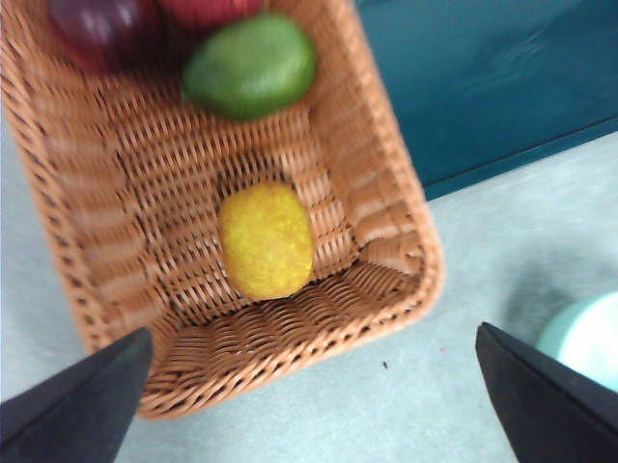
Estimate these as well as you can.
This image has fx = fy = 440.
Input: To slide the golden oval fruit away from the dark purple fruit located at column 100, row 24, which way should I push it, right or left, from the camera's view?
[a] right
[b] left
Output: a
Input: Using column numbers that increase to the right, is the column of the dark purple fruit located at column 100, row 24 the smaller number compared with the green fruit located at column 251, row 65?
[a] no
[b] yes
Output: b
